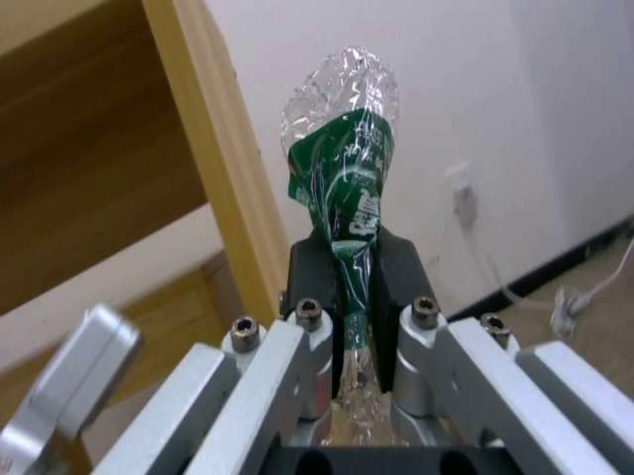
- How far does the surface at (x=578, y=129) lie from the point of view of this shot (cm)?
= 97.8
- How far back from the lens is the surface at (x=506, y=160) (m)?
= 0.968
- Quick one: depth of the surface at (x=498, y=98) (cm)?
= 95.2
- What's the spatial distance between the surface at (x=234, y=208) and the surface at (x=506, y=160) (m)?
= 0.961
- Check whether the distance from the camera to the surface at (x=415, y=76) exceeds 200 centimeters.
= no
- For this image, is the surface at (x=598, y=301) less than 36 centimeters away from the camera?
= no
